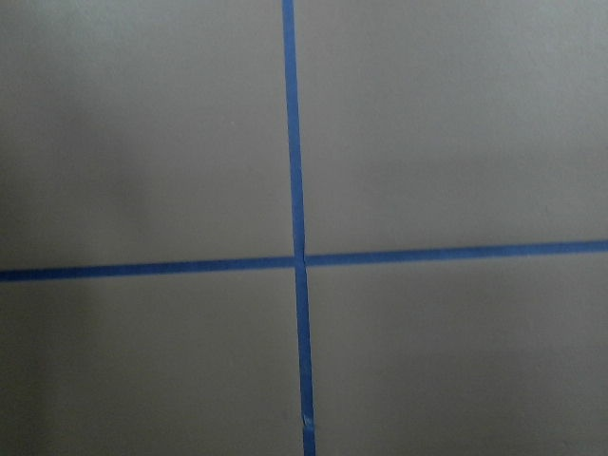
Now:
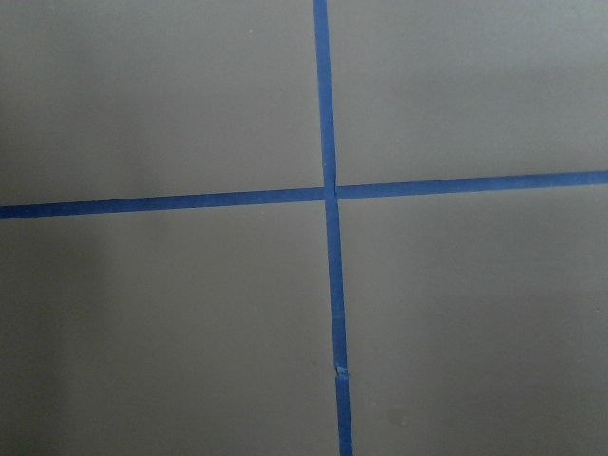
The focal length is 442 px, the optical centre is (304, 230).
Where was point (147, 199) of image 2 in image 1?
[138, 266]
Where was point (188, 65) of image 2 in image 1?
[177, 149]
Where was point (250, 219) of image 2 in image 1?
[228, 284]
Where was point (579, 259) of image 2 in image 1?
[520, 322]
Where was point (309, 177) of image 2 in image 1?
[281, 247]
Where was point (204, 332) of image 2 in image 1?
[185, 386]
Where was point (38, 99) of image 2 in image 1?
[46, 177]
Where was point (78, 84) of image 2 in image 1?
[81, 164]
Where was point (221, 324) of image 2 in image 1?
[201, 379]
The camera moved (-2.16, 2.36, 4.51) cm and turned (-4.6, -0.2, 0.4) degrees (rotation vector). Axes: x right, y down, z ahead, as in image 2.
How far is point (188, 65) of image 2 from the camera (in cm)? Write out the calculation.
Match in image 1: (177, 149)
Lens distortion: small
With the camera's turn undone = (177, 149) rotated by (4.6, 0.2, -0.4) degrees = (176, 113)
Disparity in y = 113 − 65 = 48 px
Pixels from centre = 113 − 230 = -117 px
Depth = (focal length × move down − pixels from centre × move ahead) ÷ disparity = (442 × 2.36 − (-117) × 4.51) ÷ 48 = (1043.12 − (-527.67)) ÷ 48 = 1570.79 ÷ 48 = 32.7 cm
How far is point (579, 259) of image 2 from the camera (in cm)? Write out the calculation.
Match in image 1: (520, 322)
Lens distortion: small
With the camera's turn undone = (520, 322) rotated by (4.6, 0.2, -0.4) degrees = (520, 284)
Disparity in x = 520 − 579 = -59 px
Pixels from centre = 520 − 304 = 216 px
Depth = (focal length × move right − pixels from centre × move ahead) ÷ disparity = (442 × (-2.16) − 216 × 4.51) ÷ (-59) = (-954.72 − 974.16) ÷ (-59) = -1928.88 ÷ (-59) = 32.7 cm
